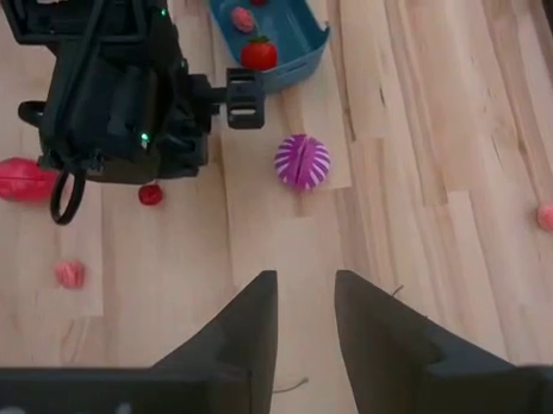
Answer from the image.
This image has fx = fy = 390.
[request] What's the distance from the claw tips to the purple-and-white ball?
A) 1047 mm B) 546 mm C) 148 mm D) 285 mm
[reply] D
